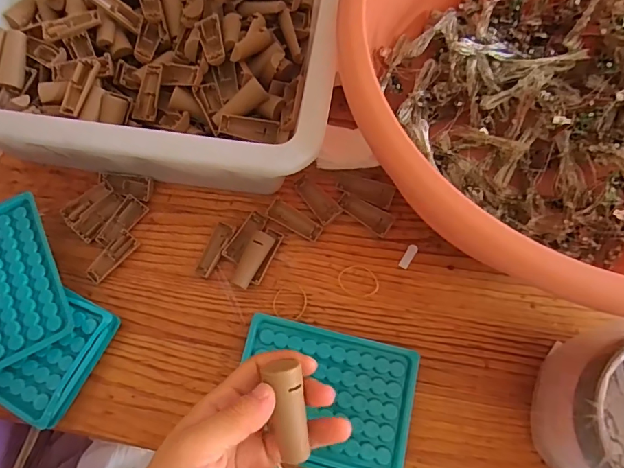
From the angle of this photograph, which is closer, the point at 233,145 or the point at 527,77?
the point at 233,145

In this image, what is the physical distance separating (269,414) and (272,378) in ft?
0.058

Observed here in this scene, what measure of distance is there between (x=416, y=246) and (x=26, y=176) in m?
0.359

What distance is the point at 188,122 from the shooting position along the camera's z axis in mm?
378

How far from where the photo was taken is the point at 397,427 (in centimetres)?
34.3

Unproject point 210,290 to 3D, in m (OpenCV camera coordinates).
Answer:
(-0.087, 0.048, 0.379)

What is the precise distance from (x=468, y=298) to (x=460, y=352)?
0.044 meters

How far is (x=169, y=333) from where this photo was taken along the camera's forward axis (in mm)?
366

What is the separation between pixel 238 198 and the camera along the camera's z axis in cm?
40.6

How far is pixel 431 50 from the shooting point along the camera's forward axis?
1.332 feet

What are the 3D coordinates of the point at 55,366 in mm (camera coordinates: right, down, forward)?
(-197, 101, 331)

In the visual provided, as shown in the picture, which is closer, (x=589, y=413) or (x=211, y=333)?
(x=589, y=413)

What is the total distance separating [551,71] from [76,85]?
0.387 meters

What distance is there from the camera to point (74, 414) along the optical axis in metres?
0.344

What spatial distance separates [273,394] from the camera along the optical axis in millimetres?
229

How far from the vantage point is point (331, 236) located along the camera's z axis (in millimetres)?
395

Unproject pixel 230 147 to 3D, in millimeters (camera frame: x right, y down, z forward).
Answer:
(-51, -54, 281)

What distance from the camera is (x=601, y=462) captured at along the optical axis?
0.279m

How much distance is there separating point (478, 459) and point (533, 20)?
36.3 cm

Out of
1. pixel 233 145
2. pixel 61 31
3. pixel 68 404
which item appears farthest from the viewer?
pixel 61 31

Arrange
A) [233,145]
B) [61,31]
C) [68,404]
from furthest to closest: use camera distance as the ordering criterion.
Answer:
[61,31]
[68,404]
[233,145]

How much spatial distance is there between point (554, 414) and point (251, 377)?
8.47 inches

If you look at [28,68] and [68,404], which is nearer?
[68,404]
